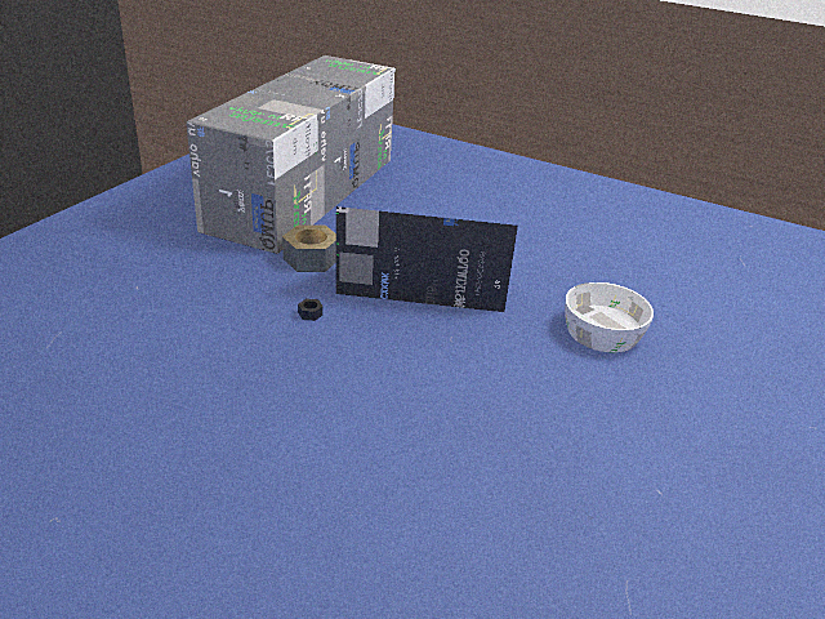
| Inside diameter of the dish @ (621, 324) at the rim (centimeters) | 5 |
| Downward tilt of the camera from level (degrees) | 33 |
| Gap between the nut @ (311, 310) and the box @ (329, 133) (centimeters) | 7 |
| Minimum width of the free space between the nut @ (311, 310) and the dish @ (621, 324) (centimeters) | 14 |
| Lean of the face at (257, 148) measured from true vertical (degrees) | 0 |
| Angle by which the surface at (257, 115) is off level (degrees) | 0 |
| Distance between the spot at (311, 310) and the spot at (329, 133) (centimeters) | 15 |
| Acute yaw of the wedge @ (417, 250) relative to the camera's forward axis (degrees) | 86 |
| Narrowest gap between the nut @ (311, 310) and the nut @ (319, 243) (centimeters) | 4 |
